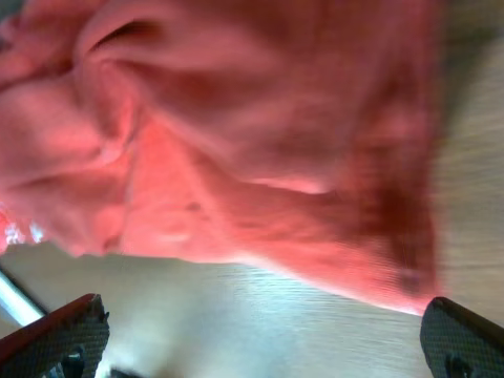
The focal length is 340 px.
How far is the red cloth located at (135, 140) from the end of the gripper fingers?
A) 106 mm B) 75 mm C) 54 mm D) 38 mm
A
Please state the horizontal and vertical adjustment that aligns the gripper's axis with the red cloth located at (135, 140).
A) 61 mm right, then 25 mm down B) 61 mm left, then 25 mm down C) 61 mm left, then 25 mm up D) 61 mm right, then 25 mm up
C
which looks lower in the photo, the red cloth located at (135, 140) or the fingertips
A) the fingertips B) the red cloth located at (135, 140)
A
